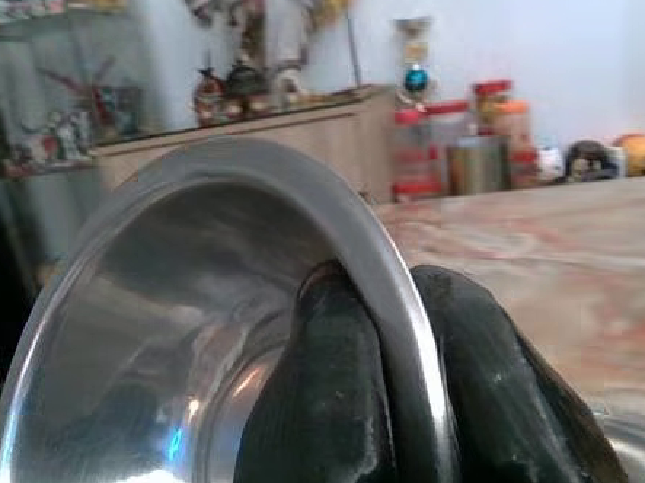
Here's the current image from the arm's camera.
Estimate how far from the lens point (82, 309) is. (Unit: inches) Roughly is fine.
Roughly 6 inches from the viewpoint.
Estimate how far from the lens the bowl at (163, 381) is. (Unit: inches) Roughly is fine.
Roughly 6 inches from the viewpoint.
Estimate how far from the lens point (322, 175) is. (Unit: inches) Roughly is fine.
Roughly 4 inches from the viewpoint.
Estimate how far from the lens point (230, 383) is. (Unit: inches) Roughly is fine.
Roughly 6 inches from the viewpoint.
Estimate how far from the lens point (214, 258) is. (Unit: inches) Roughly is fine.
Roughly 5 inches from the viewpoint.
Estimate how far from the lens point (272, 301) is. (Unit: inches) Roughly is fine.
Roughly 6 inches from the viewpoint.
